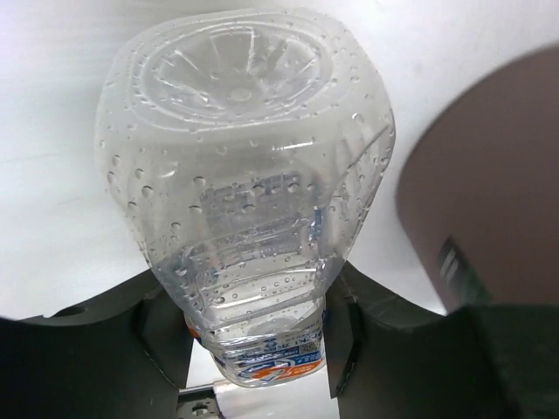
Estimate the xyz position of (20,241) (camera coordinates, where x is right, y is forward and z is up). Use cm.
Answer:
(-15.5, 20.8, -1.7)

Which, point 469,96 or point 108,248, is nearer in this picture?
point 469,96

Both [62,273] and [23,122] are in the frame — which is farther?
[62,273]

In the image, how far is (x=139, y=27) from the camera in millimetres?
143

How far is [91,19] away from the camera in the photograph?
13.8 cm

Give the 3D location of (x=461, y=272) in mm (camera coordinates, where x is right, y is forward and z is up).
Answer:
(89, 160, -28)

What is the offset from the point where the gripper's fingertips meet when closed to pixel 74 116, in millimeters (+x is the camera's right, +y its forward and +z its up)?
(-90, 13, 63)

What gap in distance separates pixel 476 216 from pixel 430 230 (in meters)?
0.03

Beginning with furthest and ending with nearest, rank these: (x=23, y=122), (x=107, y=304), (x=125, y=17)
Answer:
(x=23, y=122) → (x=125, y=17) → (x=107, y=304)

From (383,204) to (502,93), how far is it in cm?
9.5

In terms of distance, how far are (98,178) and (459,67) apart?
0.20m

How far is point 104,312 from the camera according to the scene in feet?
0.24

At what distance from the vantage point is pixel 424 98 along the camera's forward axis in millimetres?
191

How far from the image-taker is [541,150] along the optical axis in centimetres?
16.2

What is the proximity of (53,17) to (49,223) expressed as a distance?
0.12m

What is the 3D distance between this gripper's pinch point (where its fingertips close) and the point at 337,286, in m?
0.06

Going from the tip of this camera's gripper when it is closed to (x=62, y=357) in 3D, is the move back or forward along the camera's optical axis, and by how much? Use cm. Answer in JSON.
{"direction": "back", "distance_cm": 10.4}

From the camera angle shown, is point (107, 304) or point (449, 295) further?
point (449, 295)

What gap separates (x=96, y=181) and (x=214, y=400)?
340 millimetres

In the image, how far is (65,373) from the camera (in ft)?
0.15

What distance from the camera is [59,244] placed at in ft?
0.71

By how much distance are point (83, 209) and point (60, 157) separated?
3.7 centimetres

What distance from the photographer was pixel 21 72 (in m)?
0.15

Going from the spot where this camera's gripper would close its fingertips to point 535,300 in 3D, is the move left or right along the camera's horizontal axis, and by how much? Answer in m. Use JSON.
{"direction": "right", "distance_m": 0.104}

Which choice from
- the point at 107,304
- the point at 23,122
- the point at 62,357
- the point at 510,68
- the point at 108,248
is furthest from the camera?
the point at 108,248

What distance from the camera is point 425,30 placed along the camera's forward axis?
16.5 cm

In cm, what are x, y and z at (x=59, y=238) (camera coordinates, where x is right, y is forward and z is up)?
(-13.3, 21.2, -1.6)
